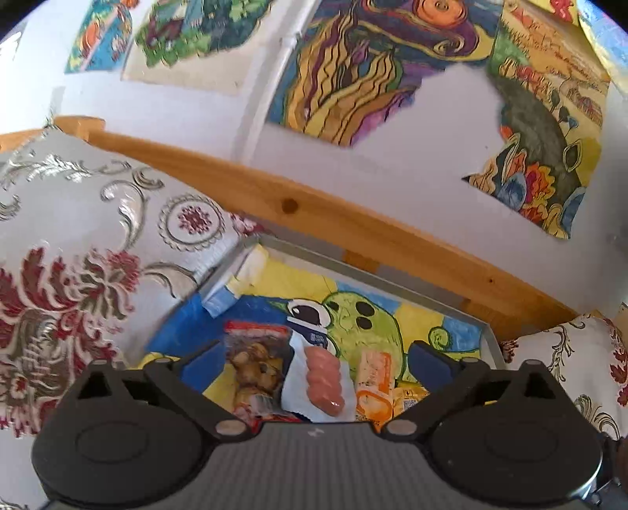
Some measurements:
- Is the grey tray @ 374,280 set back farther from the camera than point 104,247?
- Yes.
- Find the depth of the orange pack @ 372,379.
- About 9.4 in.
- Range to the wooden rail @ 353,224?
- About 13.9 in.
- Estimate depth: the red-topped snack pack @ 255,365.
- About 8.1 in.
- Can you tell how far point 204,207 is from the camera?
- About 11.8 in.
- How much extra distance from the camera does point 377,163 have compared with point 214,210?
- About 2.9 in.
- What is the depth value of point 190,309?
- About 9.4 in.
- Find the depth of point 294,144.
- About 15.2 in.
